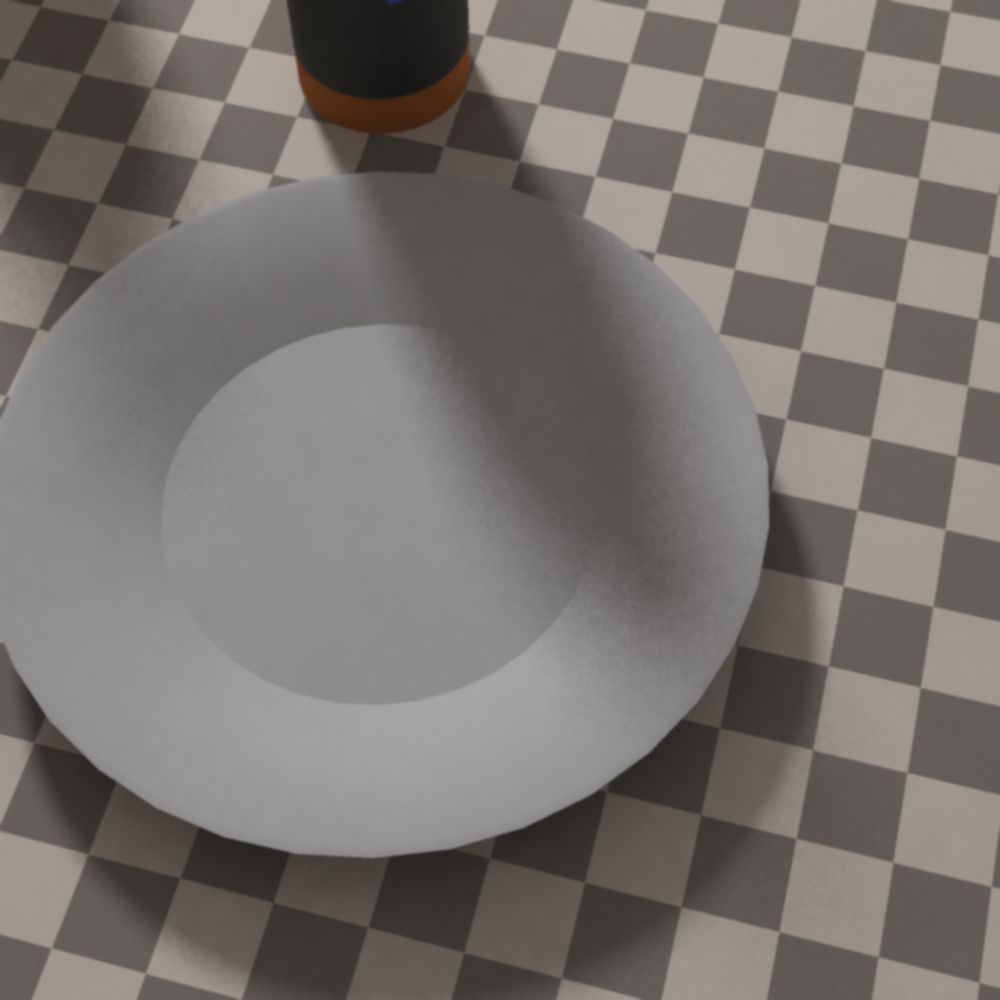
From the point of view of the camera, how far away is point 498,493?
456 mm

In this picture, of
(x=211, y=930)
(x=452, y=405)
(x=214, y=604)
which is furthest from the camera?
(x=452, y=405)

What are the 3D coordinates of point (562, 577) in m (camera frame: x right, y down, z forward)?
(0.016, 0.020, 0.444)

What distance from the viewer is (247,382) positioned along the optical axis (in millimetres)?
473

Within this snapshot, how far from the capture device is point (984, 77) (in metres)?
0.532

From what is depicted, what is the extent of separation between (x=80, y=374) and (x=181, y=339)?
0.029m

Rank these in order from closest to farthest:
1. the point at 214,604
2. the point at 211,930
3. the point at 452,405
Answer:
the point at 211,930 < the point at 214,604 < the point at 452,405

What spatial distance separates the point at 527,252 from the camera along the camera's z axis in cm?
48.2

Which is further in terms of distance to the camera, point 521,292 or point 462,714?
point 521,292

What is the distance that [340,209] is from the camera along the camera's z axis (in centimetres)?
48.8

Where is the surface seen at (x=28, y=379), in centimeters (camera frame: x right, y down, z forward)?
(-12.4, -3.2, 45.8)

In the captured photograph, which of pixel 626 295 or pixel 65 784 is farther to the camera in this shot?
pixel 626 295

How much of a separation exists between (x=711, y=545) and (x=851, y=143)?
153 millimetres

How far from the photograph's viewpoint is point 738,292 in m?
0.492

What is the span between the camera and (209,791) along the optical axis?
15.89 inches

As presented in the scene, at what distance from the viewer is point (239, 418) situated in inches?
18.41

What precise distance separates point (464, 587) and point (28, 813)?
0.391 ft

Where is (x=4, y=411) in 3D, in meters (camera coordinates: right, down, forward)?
(-0.129, -0.023, 0.453)

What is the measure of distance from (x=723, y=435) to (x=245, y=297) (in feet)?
0.448

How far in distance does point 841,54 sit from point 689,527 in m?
0.182

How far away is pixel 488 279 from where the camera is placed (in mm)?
482

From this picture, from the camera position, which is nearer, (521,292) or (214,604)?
(214,604)

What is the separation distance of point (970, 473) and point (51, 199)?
0.272 m
